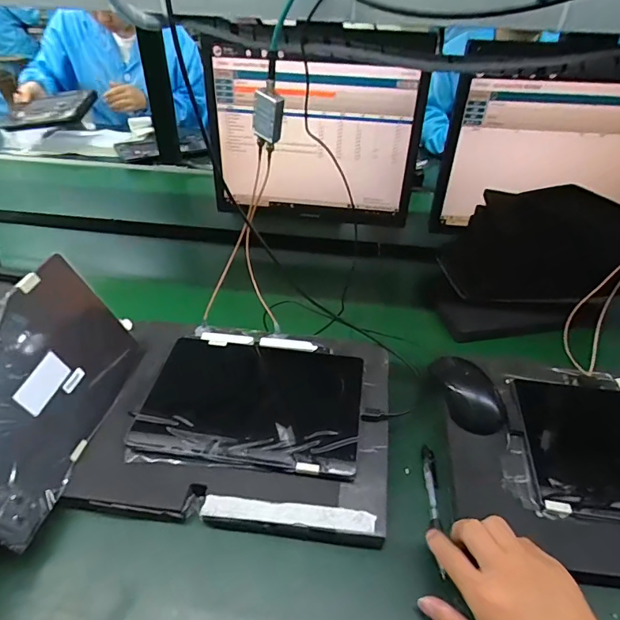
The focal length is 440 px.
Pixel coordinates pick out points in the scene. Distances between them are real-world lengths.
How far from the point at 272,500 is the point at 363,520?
9.2 centimetres

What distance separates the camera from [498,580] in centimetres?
34.3

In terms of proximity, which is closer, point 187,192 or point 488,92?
point 488,92

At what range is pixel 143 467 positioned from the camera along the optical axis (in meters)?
0.47

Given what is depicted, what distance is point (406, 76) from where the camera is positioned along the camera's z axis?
675mm

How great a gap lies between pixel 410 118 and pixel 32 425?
664mm

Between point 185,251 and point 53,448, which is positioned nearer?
point 53,448

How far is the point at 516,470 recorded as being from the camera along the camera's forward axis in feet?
1.55

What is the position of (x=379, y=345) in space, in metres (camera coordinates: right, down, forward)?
(0.094, 0.048, 0.603)

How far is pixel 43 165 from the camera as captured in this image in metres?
1.12

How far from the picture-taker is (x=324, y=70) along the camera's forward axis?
27.38 inches

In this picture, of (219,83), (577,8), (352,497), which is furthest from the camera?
(219,83)

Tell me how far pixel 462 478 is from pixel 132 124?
52.62 inches

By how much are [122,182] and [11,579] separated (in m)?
1.00

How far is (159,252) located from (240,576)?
1.00 m

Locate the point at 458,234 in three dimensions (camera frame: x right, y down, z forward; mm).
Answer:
(276, -141, 823)

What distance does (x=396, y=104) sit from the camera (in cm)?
70.2

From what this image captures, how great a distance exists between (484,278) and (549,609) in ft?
1.87

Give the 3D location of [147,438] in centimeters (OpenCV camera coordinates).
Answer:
(-18.1, 14.3, 49.2)

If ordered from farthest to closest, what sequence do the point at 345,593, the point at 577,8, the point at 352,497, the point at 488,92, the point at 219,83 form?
the point at 219,83 > the point at 488,92 > the point at 352,497 > the point at 345,593 > the point at 577,8

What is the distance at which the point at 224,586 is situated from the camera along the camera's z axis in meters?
0.41

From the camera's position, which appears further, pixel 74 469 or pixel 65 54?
pixel 65 54

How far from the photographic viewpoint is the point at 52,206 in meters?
1.17
